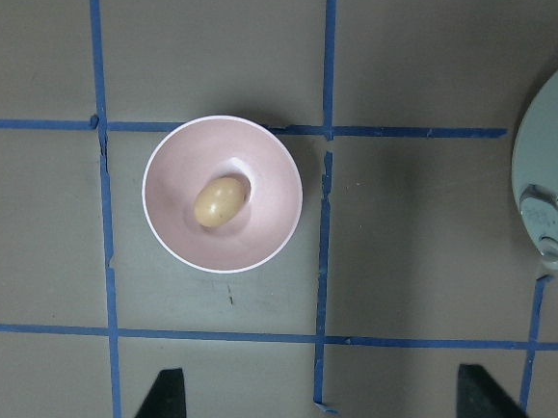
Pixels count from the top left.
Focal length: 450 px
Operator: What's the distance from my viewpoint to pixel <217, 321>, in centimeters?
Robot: Roughly 51.1 cm
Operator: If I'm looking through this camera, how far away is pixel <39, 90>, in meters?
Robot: Roughly 0.472 m
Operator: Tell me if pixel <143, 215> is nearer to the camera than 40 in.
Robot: Yes
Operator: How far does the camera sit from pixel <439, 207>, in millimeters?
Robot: Roughly 476 mm
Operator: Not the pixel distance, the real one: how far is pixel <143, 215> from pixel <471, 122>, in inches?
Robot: Roughly 14.3 in
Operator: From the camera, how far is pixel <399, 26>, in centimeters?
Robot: Roughly 44.5 cm
